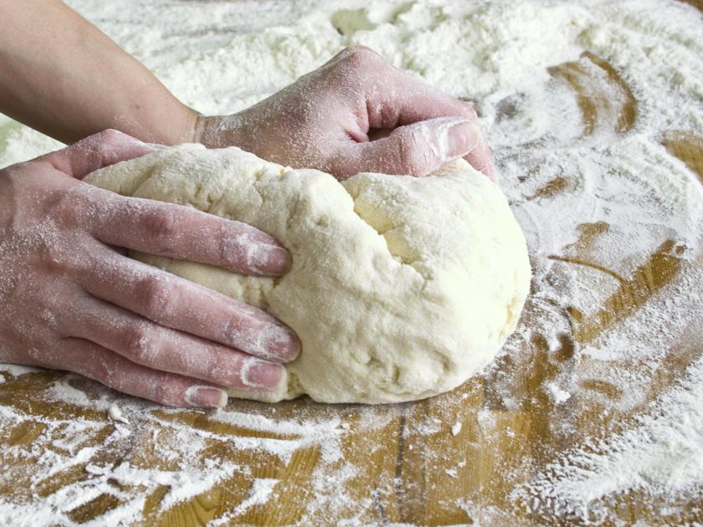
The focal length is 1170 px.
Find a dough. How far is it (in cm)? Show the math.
Position in the image: (356, 265)
Endpoints: (95, 171), (514, 325)
Size in pixels = √((514 − 95)² + (325 − 171)²) = 446 px
True size ≈ 19.5 cm
Distance from the camera = focal length × true size ÷ size in pixels = 1170 × 19.5 ÷ 446 = 51.2 cm
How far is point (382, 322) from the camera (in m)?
0.496
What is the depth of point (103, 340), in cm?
51.8
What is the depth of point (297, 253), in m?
0.509
